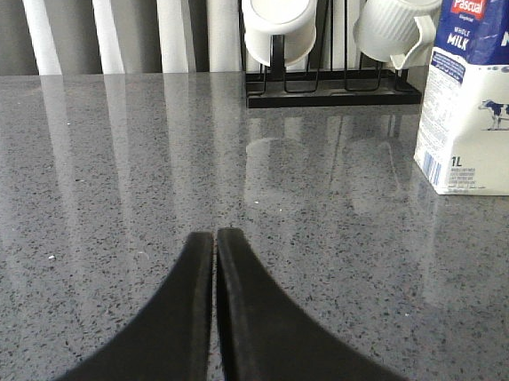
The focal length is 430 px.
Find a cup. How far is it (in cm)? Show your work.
Pixel: (279, 3)
Edges: (243, 17), (314, 17)
Apparent size = 314 - 243 = 71 px
Physical size ~ 8.1 cm
Distance = focal length * physical size / apparent size = 430 * 8.1 / 71 = 49.1 cm
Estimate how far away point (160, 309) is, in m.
0.076
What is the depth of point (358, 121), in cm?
50.9
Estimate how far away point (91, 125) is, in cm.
53.6
